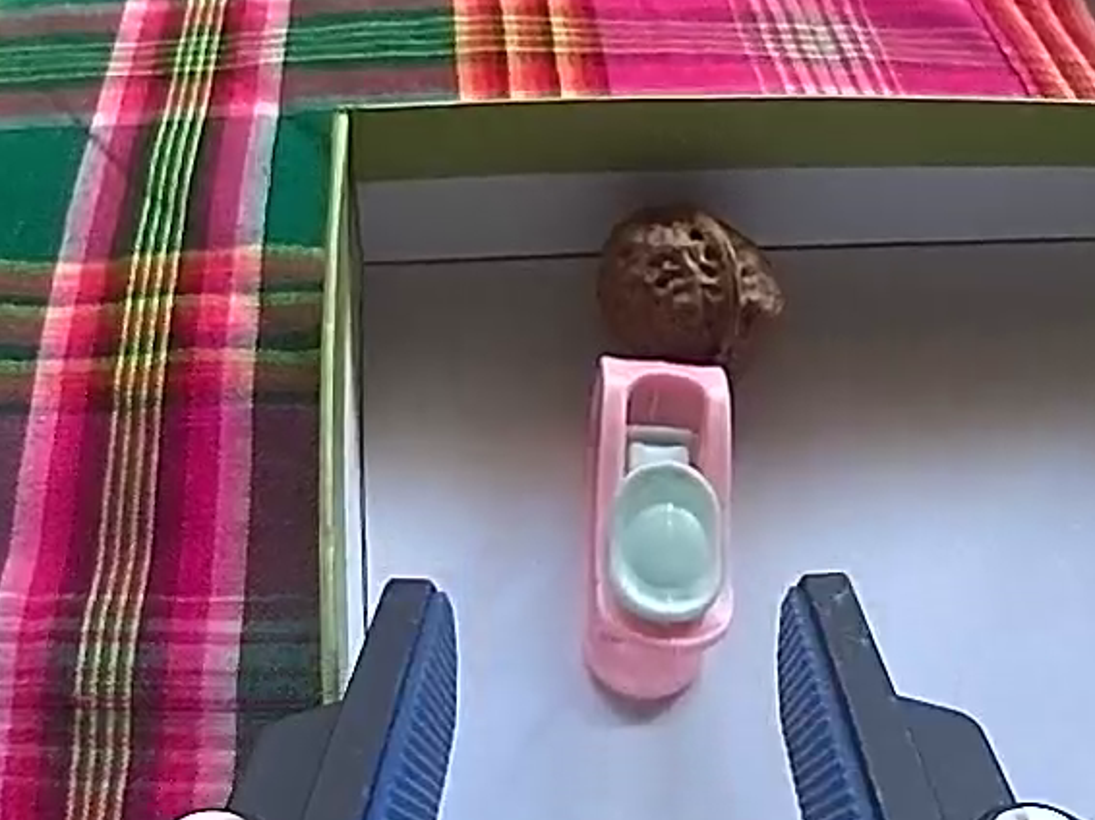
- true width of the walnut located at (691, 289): 0.03 meters.
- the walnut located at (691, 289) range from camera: 0.18 meters.
